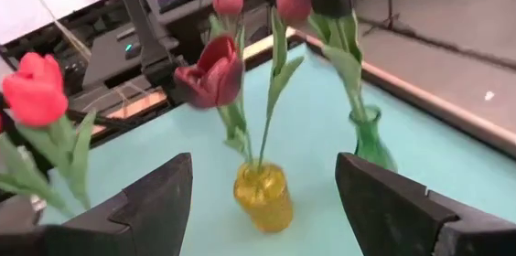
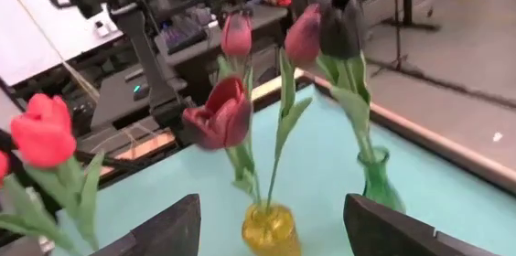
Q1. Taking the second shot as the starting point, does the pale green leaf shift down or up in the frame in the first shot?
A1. up

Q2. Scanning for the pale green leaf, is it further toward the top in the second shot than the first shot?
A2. no

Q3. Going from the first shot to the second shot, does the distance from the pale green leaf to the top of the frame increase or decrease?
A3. increase

